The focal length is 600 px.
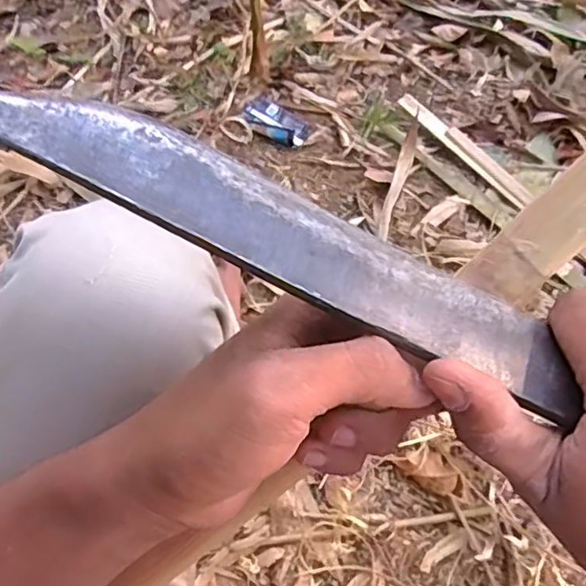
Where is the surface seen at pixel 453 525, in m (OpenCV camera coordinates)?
(0.170, 0.247, 0.638)

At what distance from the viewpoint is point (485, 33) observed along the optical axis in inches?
39.66

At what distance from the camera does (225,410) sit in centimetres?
17.4

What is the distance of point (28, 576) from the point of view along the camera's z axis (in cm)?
22.4

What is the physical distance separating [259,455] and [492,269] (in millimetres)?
107

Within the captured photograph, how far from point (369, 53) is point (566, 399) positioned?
0.877m

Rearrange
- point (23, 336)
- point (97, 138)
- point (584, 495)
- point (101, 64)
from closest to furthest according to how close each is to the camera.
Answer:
point (97, 138) < point (584, 495) < point (23, 336) < point (101, 64)

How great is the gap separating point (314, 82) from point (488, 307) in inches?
31.07

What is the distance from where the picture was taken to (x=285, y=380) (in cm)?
17.1

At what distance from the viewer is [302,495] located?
0.647 metres

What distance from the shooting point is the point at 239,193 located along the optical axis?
7.33 inches

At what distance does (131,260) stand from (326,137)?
2.117 feet

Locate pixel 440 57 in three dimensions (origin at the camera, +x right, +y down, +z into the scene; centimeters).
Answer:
(23.2, -37.3, 100.0)

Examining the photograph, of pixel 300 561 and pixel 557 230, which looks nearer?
pixel 557 230

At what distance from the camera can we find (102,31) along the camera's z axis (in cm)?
97.0

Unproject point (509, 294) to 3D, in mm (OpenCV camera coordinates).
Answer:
(76, 1, 218)

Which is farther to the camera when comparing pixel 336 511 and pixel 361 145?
pixel 361 145

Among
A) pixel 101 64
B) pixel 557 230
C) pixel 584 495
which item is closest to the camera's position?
pixel 584 495

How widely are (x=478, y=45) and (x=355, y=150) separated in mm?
329

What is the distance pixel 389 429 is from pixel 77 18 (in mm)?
999

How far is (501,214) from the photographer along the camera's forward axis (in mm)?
815

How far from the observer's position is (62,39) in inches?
37.84

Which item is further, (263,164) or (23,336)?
(263,164)
